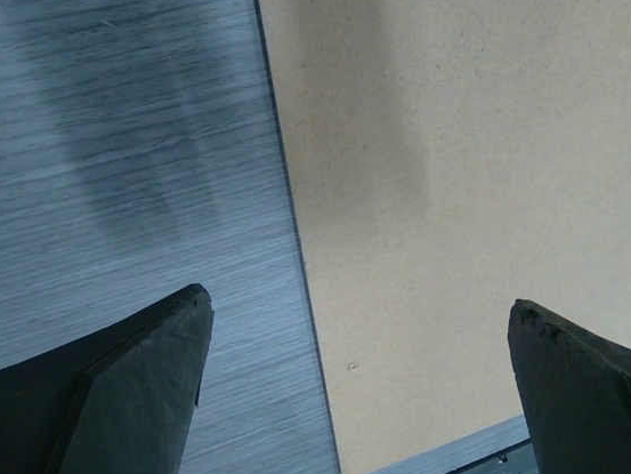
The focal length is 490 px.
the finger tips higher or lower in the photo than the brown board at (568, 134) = lower
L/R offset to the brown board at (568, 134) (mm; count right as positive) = +82
